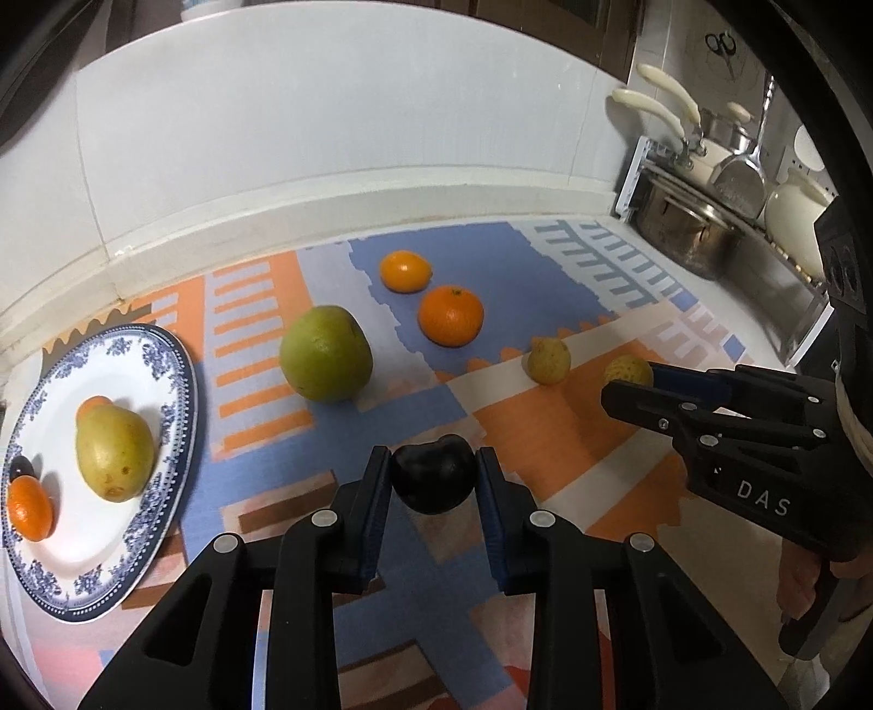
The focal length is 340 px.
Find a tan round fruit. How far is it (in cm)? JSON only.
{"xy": [550, 356], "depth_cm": 18.8}
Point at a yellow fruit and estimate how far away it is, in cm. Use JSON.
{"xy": [628, 368], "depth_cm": 15.2}
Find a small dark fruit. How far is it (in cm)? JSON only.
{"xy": [435, 474], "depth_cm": 10.3}
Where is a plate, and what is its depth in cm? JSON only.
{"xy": [147, 366], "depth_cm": 16.5}
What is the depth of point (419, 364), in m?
0.203
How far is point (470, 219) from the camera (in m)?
0.352
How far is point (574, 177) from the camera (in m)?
0.414
